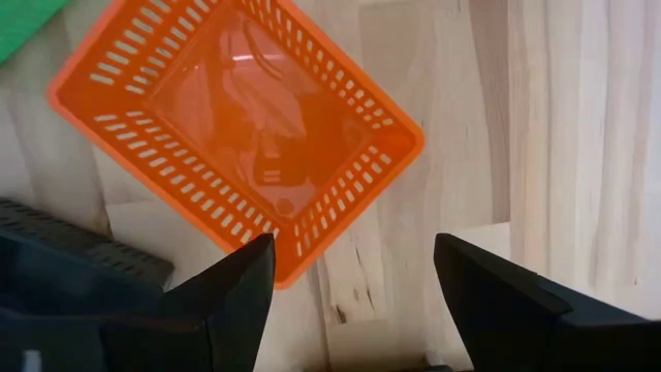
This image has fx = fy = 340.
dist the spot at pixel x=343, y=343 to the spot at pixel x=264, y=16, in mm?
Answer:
226 millimetres.
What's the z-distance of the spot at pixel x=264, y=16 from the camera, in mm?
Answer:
187 millimetres.
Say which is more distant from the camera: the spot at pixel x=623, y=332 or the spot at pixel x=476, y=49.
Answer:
The spot at pixel x=476, y=49.
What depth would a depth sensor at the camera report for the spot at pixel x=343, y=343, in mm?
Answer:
249 millimetres.
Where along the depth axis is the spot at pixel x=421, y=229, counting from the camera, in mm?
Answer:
234 millimetres.
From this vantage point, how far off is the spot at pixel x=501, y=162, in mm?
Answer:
226 millimetres.
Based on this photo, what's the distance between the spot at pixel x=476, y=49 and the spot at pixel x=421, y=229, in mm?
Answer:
123 millimetres.
